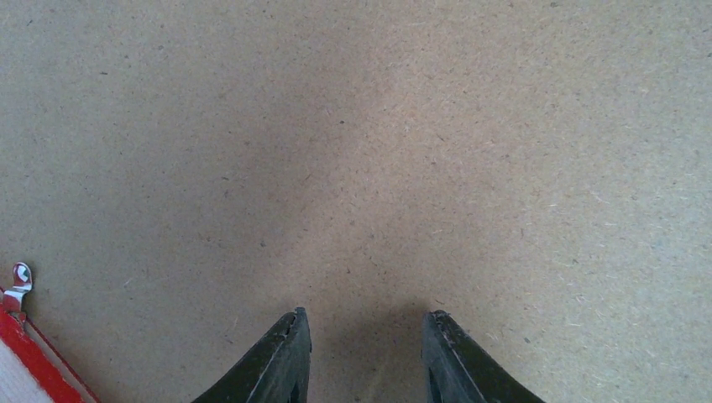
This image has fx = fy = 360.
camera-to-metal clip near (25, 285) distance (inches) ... 5
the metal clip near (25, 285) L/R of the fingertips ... left
